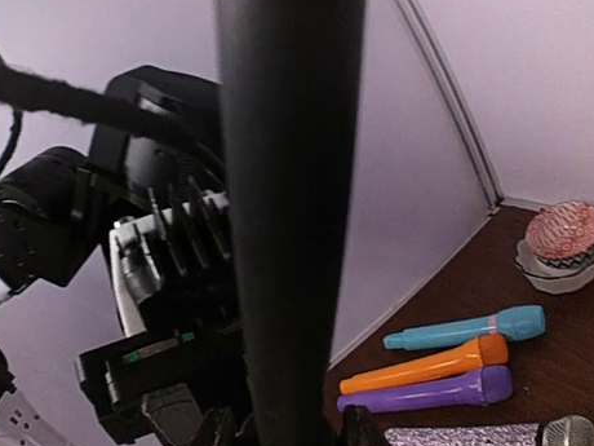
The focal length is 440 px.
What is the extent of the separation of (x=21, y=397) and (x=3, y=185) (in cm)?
28.2

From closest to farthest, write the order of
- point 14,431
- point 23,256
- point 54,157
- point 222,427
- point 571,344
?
point 222,427, point 23,256, point 54,157, point 14,431, point 571,344

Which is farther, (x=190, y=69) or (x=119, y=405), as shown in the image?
(x=190, y=69)

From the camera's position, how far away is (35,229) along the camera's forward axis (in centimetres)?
19.7

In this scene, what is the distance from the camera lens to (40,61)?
47.4 cm

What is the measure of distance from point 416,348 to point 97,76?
1.870 feet

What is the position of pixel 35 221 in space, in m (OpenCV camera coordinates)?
(-0.132, 0.001, 0.195)

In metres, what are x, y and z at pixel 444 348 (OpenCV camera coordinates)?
(0.205, 0.176, 0.572)

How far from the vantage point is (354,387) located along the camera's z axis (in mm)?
574

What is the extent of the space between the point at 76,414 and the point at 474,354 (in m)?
0.578

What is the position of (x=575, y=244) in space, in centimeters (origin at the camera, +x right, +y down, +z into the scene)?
(36.7, 3.5, 50.0)

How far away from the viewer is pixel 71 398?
0.574 meters

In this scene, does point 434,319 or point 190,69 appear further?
point 434,319

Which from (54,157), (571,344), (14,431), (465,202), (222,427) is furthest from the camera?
(465,202)

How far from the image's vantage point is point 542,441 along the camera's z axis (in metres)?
0.351

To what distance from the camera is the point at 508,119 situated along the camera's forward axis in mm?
662

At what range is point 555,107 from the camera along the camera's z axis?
1.834ft

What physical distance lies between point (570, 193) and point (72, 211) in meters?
0.715

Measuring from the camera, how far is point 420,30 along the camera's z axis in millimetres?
671

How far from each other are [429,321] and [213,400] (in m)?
0.540

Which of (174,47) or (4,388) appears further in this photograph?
(174,47)

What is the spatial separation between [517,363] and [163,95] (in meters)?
0.511

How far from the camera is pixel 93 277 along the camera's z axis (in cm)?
56.0
